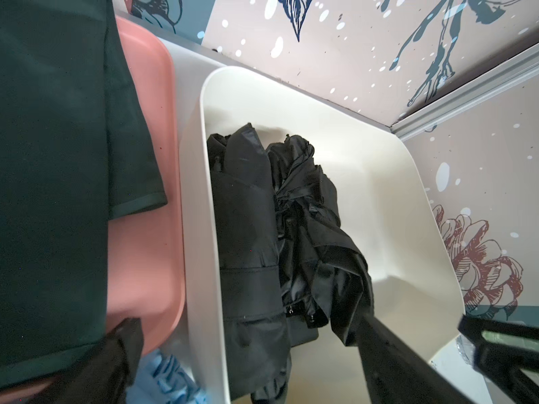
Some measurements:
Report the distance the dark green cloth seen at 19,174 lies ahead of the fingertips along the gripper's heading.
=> 2.7 in along the approach axis.
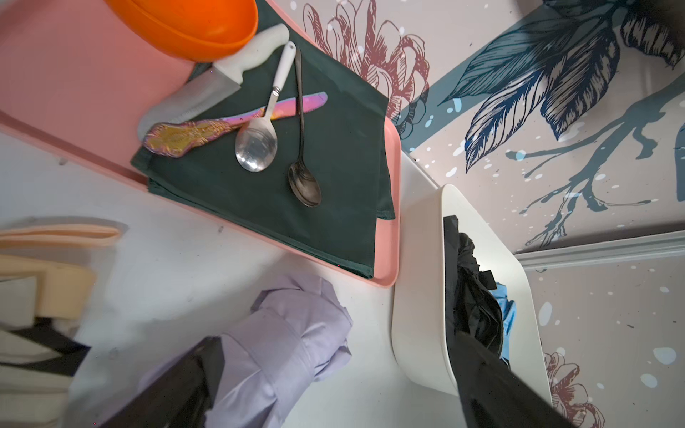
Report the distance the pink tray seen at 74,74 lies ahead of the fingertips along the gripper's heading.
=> 4.6 in along the approach axis.
